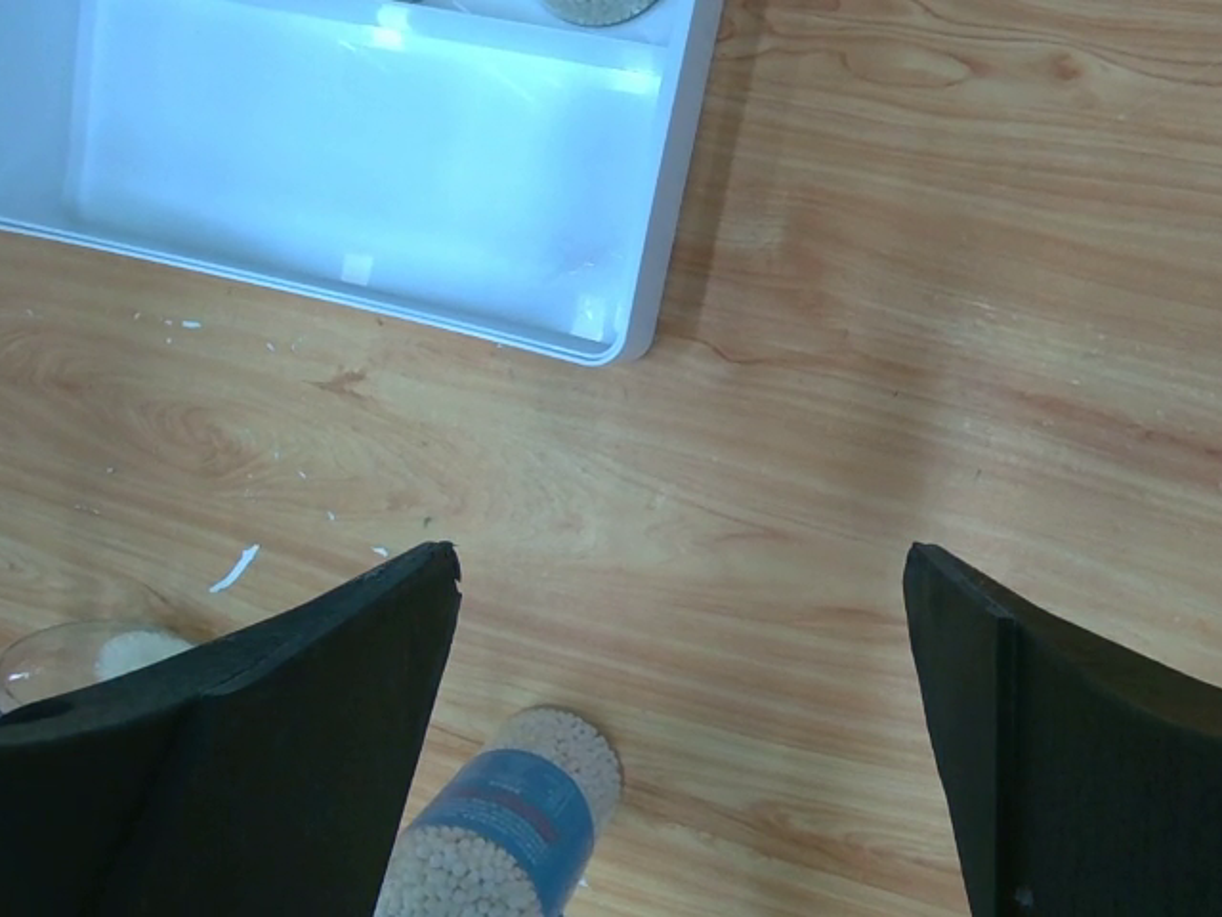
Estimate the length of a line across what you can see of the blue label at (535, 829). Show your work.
Physical size ≈ 5.4 cm
Endpoints: (456, 774), (584, 863)
Apparent size = √((584 − 456)² + (863 − 774)²) = 156 px
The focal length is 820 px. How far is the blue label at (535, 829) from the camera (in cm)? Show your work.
Distance from the camera = focal length × physical size / apparent size = 820 × 5.4 / 156 = 28.4 cm
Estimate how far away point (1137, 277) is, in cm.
27.9
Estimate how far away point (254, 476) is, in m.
0.35
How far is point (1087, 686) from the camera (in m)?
0.08
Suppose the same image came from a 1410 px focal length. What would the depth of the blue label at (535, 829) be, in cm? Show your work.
Distance from the camera = focal length × physical size / apparent size = 1410 × 5.4 / 156 = 48.8 cm
